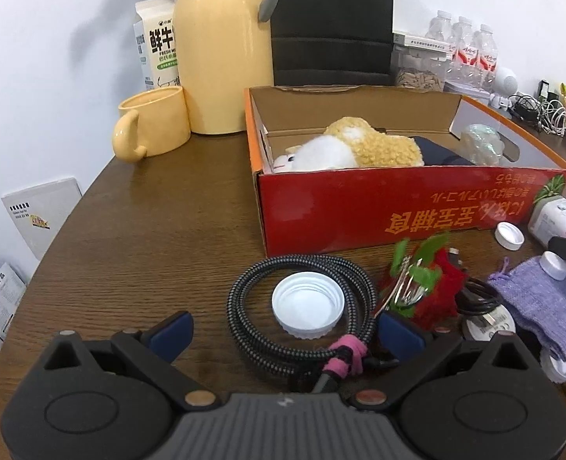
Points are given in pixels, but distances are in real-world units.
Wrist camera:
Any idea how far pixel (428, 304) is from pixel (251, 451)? 0.124 meters
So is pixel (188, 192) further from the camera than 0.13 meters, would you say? yes
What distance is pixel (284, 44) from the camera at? 0.441 meters
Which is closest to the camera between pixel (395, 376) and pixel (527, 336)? pixel (395, 376)
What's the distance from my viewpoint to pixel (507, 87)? 0.500 meters
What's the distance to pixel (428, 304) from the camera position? 0.135 meters
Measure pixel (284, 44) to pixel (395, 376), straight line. 0.524 meters
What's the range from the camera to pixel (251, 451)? 0.042 meters
